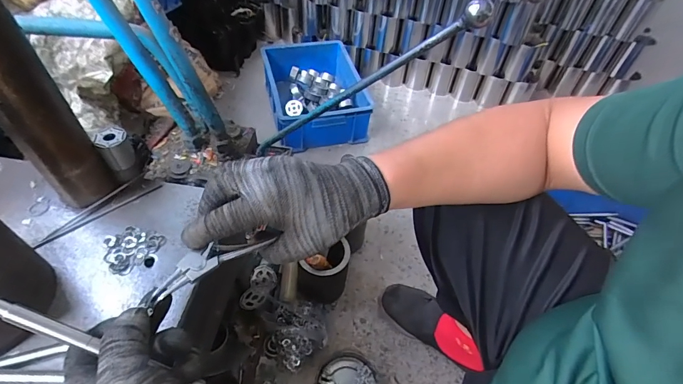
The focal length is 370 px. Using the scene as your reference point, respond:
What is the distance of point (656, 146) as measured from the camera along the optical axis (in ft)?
0.954

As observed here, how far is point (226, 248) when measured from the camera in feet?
1.063

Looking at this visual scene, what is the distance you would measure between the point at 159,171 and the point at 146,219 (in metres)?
0.196

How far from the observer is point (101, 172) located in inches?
18.48

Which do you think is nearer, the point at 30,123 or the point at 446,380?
the point at 30,123

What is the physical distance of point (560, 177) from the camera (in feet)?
1.331

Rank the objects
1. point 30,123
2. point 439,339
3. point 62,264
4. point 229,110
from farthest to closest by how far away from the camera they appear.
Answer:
point 229,110 > point 439,339 > point 62,264 > point 30,123

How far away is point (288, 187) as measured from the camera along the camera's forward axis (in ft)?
1.024

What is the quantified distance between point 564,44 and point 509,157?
1199 millimetres

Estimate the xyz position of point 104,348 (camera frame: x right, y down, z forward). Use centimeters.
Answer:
(-15.3, 10.1, 24.2)

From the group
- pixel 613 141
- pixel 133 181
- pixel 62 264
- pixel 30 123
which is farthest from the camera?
pixel 133 181

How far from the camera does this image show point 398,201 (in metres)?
0.370

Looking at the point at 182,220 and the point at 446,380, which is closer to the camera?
the point at 182,220

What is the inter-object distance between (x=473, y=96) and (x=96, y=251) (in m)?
1.291

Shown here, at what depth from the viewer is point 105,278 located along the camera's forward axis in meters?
0.419

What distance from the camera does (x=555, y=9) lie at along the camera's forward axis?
1.236m

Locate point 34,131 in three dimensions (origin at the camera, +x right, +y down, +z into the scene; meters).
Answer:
(-0.323, -0.063, 0.392)

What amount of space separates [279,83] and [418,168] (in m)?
1.104

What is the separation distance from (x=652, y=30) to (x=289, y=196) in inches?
58.97

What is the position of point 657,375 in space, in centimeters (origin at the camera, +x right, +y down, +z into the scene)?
(20.5, 11.9, 24.2)

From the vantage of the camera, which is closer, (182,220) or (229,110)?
(182,220)

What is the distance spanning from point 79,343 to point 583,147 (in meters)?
0.451

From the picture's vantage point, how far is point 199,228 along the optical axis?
30.3 centimetres
